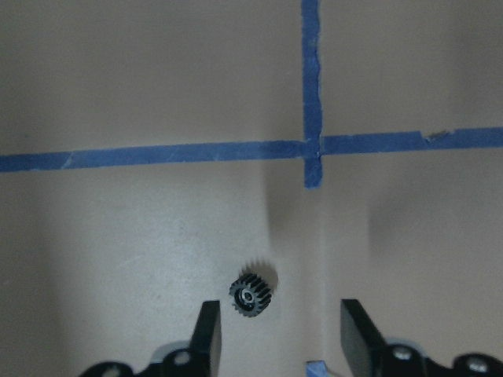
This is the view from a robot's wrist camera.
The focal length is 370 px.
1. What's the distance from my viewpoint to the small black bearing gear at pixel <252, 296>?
around 20.2 centimeters
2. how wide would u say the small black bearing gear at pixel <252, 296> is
around 2.3 centimeters
